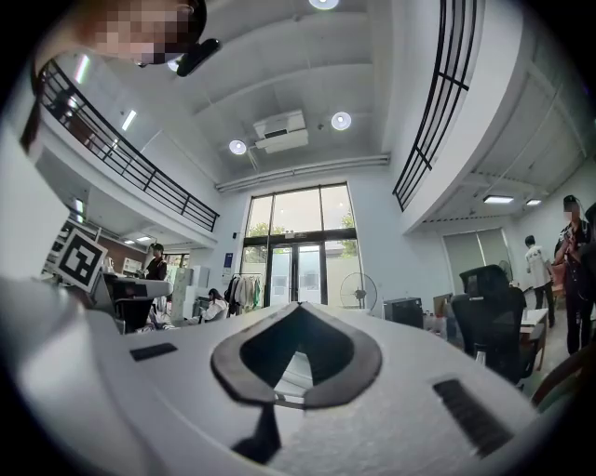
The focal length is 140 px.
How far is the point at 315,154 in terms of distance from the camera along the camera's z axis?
4.649 metres

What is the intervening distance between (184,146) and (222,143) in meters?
1.368

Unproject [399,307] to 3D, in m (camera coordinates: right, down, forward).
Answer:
(1.770, 1.307, 1.954)

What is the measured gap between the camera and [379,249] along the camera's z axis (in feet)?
10.240

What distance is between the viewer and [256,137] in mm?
4202

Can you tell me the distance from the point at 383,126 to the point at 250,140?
4.310 meters

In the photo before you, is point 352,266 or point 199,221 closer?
point 352,266

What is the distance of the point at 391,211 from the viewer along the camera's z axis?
11.061 ft

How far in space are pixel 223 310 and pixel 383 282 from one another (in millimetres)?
3285

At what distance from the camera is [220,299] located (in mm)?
1966

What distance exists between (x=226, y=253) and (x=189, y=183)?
2655 millimetres

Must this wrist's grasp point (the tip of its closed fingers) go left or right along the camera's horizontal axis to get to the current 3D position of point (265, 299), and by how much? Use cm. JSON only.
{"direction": "left", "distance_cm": 91.0}

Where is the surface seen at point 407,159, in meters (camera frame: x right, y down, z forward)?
(2.426, -1.645, 2.434)

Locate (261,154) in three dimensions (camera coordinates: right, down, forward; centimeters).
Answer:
(-143.6, -299.2, 483.2)

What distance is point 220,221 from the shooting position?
4.785 m

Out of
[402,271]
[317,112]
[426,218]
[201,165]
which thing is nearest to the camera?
[426,218]

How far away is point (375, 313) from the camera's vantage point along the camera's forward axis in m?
2.592

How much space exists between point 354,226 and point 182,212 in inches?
199.40

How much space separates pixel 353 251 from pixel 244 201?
4.078 m

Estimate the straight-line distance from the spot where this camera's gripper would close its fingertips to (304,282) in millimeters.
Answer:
3704

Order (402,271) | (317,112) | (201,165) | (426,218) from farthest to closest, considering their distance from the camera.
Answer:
(201,165) > (317,112) > (402,271) > (426,218)

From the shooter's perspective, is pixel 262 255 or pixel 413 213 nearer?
pixel 413 213

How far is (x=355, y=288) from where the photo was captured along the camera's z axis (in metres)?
2.540

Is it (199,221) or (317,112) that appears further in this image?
(199,221)

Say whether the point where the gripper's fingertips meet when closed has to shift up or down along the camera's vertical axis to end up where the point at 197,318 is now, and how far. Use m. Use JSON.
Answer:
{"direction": "down", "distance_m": 1.338}

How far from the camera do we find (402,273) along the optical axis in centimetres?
274.5

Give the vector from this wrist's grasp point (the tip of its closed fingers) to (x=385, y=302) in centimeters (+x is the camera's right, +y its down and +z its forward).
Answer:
(168.5, 130.9, 218.9)
